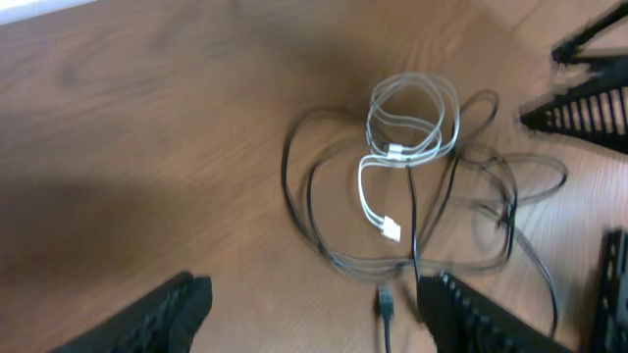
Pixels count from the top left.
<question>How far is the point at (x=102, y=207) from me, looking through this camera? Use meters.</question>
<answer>I'd estimate 0.281 m.</answer>
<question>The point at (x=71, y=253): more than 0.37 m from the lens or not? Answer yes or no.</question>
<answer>no</answer>
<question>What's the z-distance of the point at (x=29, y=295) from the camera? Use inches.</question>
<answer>Roughly 9.3 in.</answer>
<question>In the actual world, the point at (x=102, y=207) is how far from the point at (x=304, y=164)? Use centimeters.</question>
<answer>It's about 20.3 cm.</answer>
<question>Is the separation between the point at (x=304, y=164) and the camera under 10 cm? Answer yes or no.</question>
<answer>no</answer>
